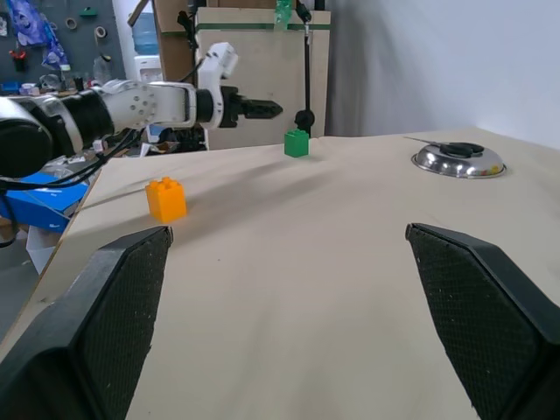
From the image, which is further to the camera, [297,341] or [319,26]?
[319,26]

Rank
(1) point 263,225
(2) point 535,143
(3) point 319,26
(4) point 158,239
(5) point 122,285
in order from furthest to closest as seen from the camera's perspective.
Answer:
1. (3) point 319,26
2. (2) point 535,143
3. (1) point 263,225
4. (4) point 158,239
5. (5) point 122,285

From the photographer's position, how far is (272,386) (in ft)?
0.662

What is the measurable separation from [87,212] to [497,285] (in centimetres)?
43.8

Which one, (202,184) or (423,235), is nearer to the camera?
(423,235)

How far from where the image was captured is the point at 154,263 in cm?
8.9

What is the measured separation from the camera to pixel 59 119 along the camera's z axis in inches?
13.95

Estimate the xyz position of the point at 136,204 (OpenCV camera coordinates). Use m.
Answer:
(-0.174, -0.003, 0.434)

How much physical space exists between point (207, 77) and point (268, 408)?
428mm

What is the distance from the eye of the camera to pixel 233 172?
1.760 feet

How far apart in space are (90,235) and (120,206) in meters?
0.072

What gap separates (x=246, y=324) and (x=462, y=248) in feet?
0.641

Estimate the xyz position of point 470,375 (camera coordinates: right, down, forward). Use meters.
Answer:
(0.042, 0.036, 0.073)

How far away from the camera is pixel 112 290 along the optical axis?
0.067 meters

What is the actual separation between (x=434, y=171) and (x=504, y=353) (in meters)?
0.522

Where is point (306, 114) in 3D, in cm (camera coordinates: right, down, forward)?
(9.6, -28.7, 107.0)

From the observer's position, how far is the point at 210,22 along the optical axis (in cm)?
96.3

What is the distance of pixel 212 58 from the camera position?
490mm

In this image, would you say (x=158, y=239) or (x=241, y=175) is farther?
(x=241, y=175)

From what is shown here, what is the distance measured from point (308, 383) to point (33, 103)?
36.4 centimetres

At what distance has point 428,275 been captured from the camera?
9.3cm

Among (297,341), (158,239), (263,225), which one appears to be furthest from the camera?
(263,225)

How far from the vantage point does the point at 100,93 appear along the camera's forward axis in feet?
1.281
